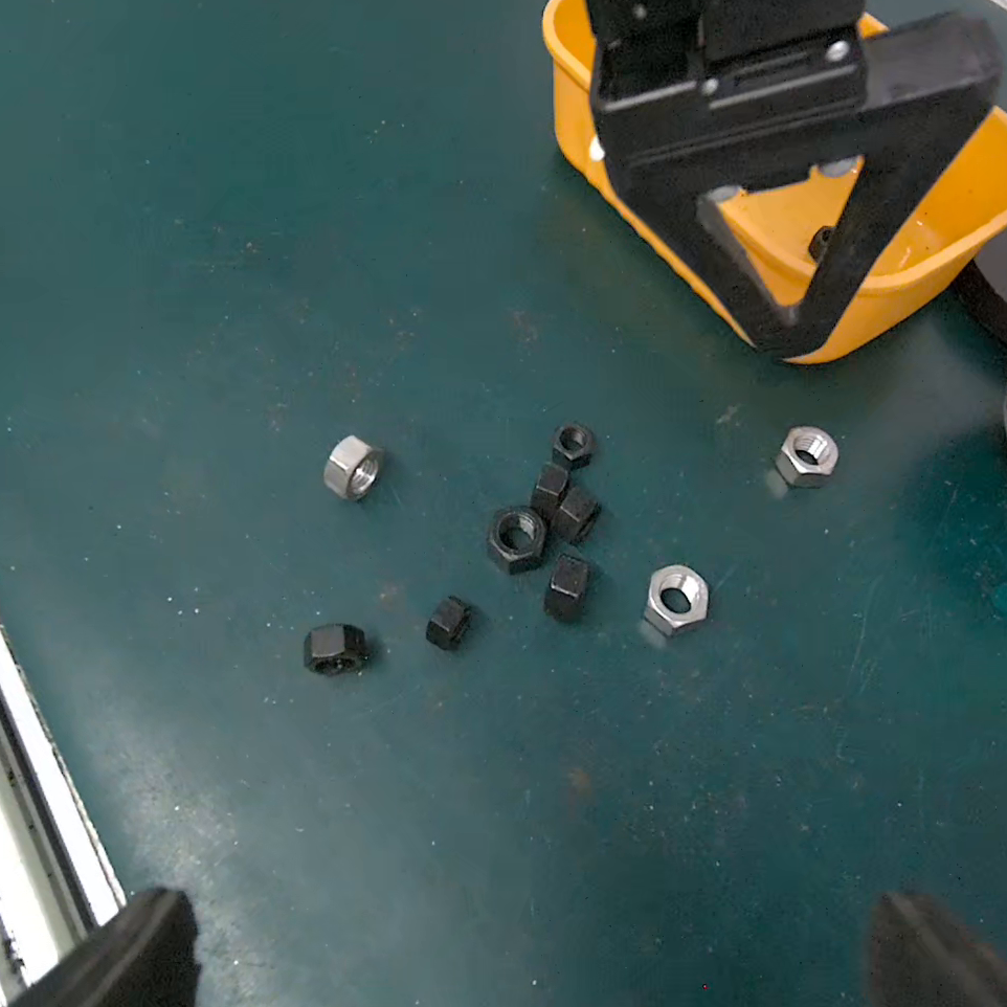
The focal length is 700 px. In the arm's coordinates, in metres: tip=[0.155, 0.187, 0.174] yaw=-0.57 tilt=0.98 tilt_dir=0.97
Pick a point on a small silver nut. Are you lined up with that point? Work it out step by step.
Small silver nut: pixel (807, 457)
Where the gripper would land if lowered straight down: (491, 954)
Error right in the image ~ 0.144 m
Error up in the image ~ 0.194 m
Image right, in the arm's axes = (cos(yaw), sin(yaw)) = (cos(-0.57), sin(-0.57)) = (0.842, -0.540)
Image up, in the arm's axes = (-sin(yaw), cos(yaw)) = (0.540, 0.842)
Move = error right * image right + error up * image up = 0.144 * (0.842, -0.540) + 0.194 * (0.540, 0.842) = (0.226, 0.086) m
Target = tip + move = (0.155, 0.187) + (0.226, 0.086) = (0.381, 0.273) m
Distance to move = sqrt(0.226**2 + 0.086**2) = 0.242 m
Lined up (within 0.02 m)? 0.242 >= 0.02, so no
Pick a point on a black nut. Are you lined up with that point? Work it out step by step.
Black nut: pixel (333, 645)
Where the gripper would land if lowered straight down: (491, 954)
Error right in the image ~ -0.063 m
Error up in the image ~ 0.094 m
Image right, in the arm's axes = (cos(yaw), sin(yaw)) = (cos(-0.57), sin(-0.57)) = (0.842, -0.540)
Image up, in the arm's axes = (-sin(yaw), cos(yaw)) = (0.540, 0.842)
Move = error right * image right + error up * image up = -0.063 * (0.842, -0.540) + 0.094 * (0.540, 0.842) = (-0.002, 0.113) m
Target = tip + move = (0.155, 0.187) + (-0.002, 0.113) = (0.153, 0.300) m
Distance to move = sqrt((-0.002)**2 + 0.113**2) = 0.113 m
Lined up (within 0.02 m)? 0.113 >= 0.02, so no
